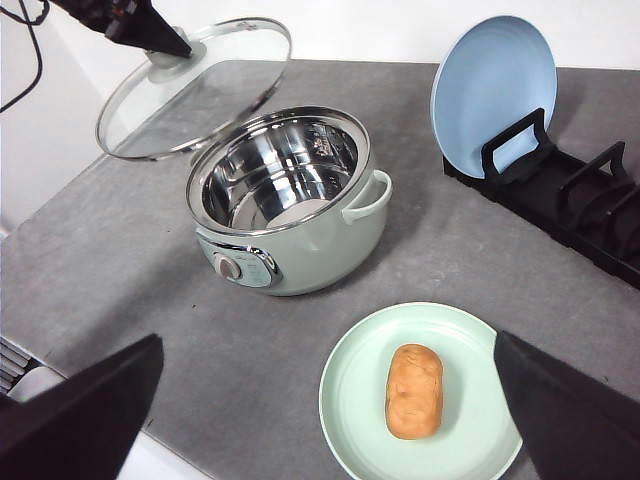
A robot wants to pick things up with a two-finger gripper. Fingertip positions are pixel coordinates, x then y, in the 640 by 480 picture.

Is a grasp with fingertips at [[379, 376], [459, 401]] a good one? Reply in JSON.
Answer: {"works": true}

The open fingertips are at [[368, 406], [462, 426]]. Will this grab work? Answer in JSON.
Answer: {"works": true}

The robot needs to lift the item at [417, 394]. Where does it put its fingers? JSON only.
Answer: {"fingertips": [[378, 391], [455, 397]]}

